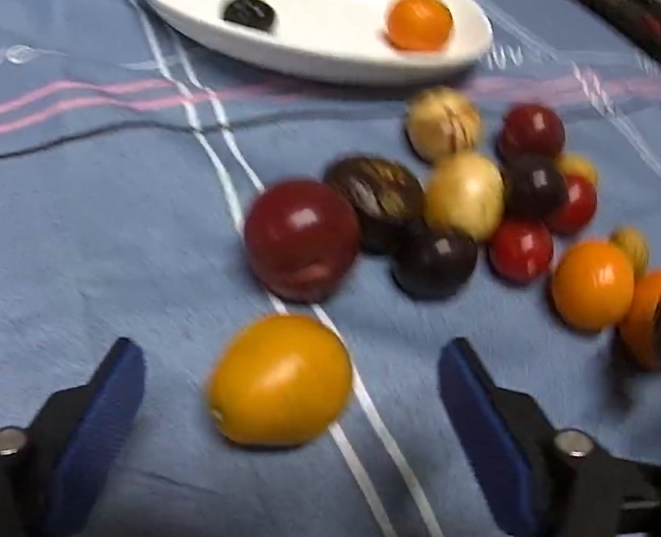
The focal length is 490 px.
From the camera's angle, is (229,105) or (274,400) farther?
(229,105)

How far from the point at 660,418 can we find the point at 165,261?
216mm

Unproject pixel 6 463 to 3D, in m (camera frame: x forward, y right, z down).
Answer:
(0.062, -0.050, 0.033)

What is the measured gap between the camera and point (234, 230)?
0.187m

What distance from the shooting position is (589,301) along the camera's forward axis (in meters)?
0.175

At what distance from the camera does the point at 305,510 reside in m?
0.130

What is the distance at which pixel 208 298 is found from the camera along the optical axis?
166mm

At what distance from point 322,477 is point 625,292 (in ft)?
0.449

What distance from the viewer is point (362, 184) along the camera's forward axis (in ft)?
0.600

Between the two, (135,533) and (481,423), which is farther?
(135,533)

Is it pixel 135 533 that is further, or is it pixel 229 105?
pixel 229 105

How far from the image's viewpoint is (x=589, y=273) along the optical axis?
176 millimetres

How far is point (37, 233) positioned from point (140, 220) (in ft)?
0.137

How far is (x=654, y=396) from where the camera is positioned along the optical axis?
0.590 feet

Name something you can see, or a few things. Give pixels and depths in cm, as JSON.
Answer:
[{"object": "yellow-orange fruit", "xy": [280, 378], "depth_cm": 12.3}]

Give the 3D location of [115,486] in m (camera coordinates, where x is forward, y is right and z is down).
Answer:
(0.121, -0.059, 0.064)

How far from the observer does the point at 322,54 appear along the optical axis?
21.8cm
